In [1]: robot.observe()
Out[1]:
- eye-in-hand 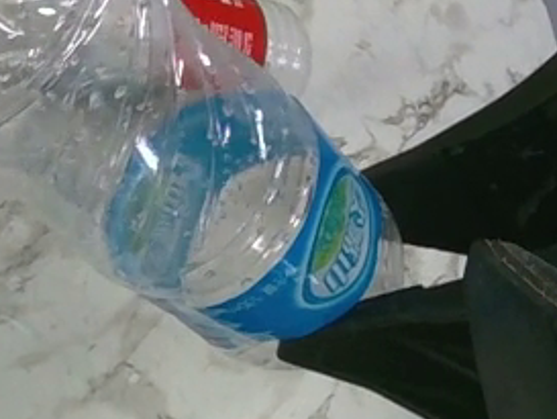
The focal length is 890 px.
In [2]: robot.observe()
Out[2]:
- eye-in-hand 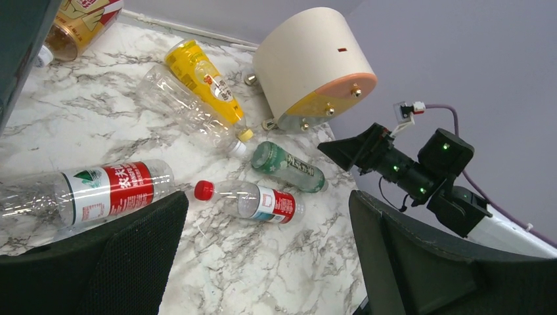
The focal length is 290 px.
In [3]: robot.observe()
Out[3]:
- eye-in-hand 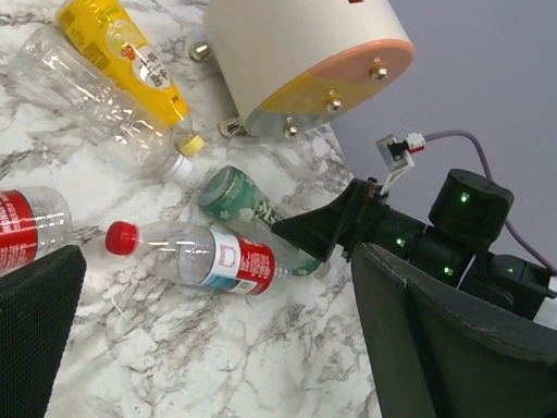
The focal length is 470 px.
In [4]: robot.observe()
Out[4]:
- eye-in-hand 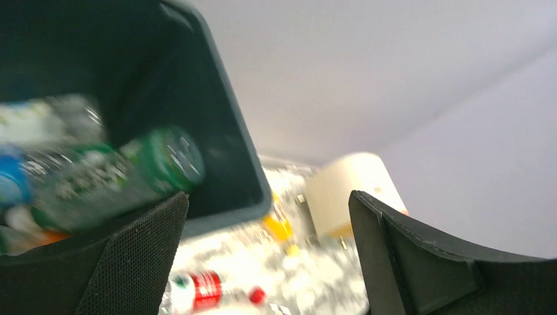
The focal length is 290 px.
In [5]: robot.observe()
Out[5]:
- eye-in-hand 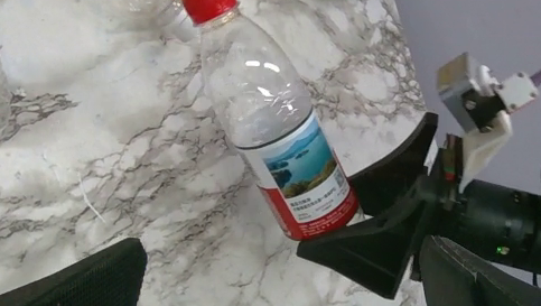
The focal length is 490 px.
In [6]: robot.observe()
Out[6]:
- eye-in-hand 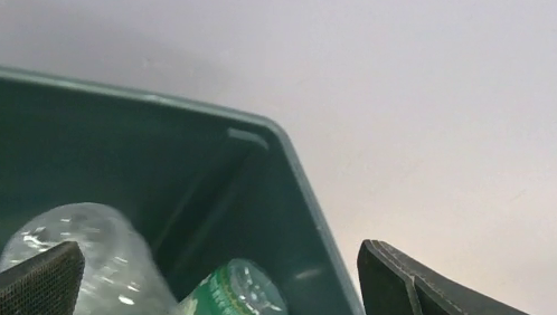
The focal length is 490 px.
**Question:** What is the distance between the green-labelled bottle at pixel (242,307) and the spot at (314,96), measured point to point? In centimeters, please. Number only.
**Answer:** 23.0

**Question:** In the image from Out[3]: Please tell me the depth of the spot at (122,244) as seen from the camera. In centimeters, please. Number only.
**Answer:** 43.2

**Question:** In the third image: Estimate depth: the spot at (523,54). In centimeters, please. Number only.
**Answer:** 76.4

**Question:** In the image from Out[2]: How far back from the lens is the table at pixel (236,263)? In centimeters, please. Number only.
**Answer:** 48.6

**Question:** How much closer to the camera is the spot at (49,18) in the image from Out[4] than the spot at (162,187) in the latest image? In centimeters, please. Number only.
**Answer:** 13.6

